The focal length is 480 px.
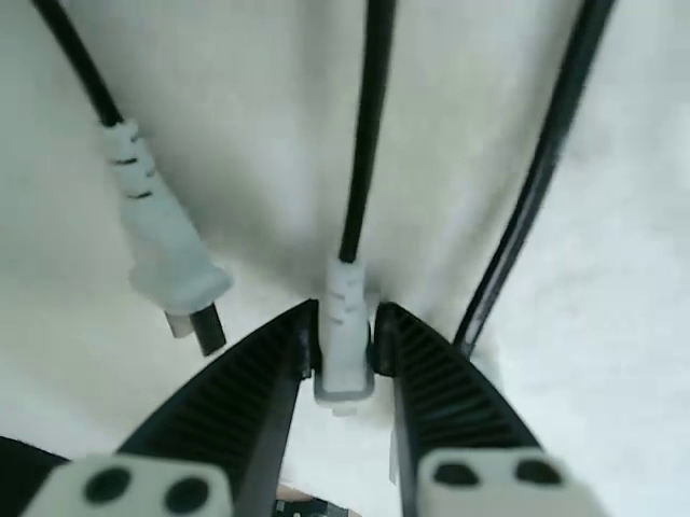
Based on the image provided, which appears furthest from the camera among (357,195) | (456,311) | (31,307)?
(31,307)

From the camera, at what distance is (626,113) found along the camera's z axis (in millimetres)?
80

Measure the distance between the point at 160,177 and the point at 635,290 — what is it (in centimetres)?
10.3

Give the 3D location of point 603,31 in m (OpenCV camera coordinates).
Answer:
(0.035, -0.032, 0.069)

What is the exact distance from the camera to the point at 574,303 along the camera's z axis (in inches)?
4.47

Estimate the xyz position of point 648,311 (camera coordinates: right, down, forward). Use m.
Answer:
(0.068, 0.012, 0.113)

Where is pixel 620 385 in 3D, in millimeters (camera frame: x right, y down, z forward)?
(73, 35, 134)

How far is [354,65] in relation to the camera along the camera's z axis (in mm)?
80

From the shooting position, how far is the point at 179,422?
0.088 m

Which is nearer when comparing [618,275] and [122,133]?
[122,133]

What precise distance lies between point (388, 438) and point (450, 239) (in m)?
0.098

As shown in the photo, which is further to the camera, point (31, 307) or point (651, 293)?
point (31, 307)

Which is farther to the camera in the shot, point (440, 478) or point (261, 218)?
point (261, 218)

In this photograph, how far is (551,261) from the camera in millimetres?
105

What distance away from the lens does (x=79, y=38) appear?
80 millimetres

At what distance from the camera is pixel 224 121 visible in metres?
0.090

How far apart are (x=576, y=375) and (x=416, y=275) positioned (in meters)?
0.058

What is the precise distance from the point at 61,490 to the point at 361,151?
7.0 centimetres

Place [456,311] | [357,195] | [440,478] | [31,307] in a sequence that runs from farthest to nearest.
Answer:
[31,307] → [456,311] → [357,195] → [440,478]

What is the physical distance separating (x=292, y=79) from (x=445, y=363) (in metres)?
0.062

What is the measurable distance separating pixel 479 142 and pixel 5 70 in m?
0.087

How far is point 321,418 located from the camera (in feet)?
0.553

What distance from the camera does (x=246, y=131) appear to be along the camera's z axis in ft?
0.299
